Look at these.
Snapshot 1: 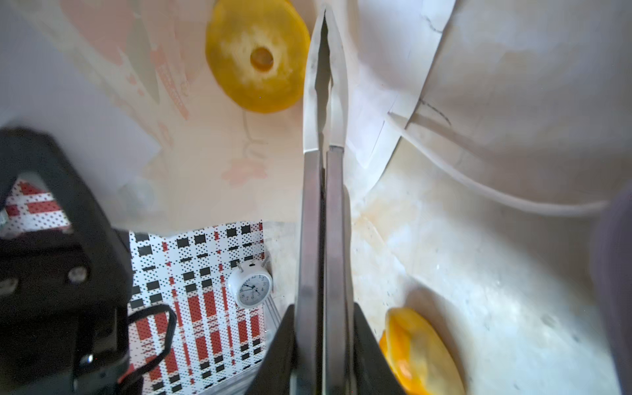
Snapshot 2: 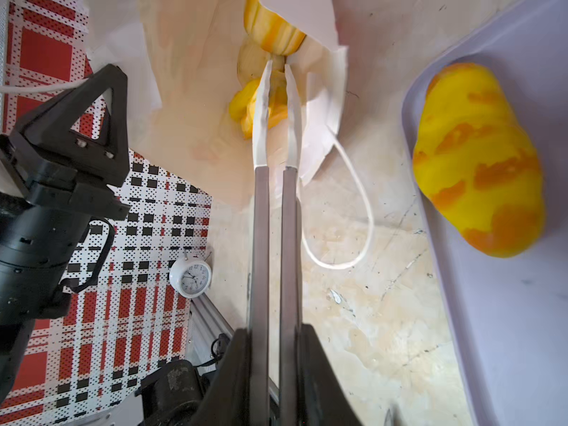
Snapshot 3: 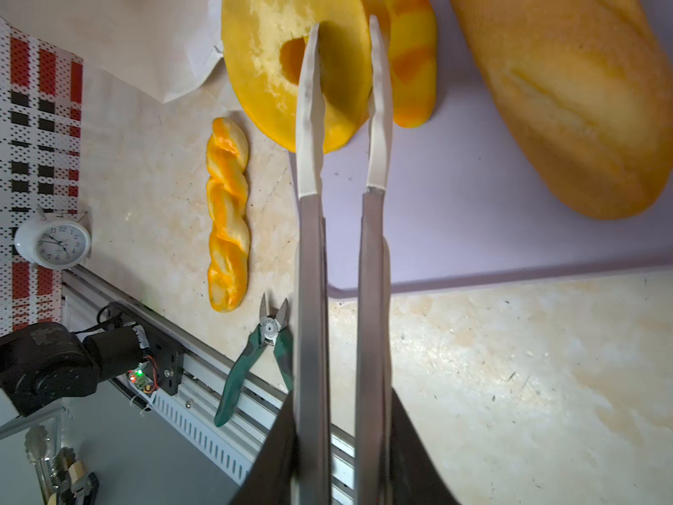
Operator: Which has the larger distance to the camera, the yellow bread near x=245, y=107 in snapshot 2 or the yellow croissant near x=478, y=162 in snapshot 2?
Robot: The yellow bread.
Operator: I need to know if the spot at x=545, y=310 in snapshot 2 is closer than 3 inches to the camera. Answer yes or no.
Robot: No
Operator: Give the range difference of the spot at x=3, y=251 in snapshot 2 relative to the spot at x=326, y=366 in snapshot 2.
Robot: The spot at x=3, y=251 in snapshot 2 is 3.4 inches farther back.
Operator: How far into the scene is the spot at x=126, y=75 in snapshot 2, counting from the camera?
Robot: About 7.4 inches.
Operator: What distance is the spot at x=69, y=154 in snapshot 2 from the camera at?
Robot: Roughly 6.5 inches from the viewpoint.
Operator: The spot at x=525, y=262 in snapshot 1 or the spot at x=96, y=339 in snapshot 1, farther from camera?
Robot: Looks like the spot at x=96, y=339 in snapshot 1.
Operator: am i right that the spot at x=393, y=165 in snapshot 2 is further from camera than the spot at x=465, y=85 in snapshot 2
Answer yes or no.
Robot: Yes
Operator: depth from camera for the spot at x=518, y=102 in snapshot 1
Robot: Somewhere near 3.3 inches.
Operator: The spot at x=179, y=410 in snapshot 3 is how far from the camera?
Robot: It's roughly 15.8 inches from the lens.
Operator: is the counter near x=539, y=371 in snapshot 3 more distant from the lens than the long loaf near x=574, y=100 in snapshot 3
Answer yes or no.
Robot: Yes
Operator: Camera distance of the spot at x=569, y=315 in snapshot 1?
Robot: I'd say 3.1 inches.
